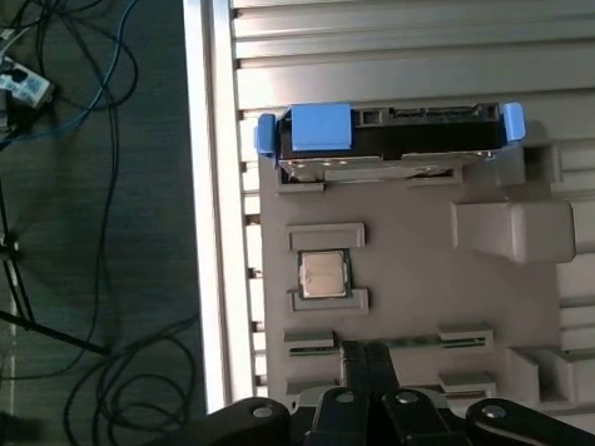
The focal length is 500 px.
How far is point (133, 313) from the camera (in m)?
1.182
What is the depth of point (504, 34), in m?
0.385
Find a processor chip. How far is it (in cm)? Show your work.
Position in the image: (323, 268)
Opposite edges: (300, 274), (346, 274)
Span in the image = 346 - 300 = 46 px
Actual span: about 3.3 cm
Depth = focal length * actual span / span in the image = 500 * 3.3 / 46 = 35.9 cm
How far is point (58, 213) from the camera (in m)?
1.191
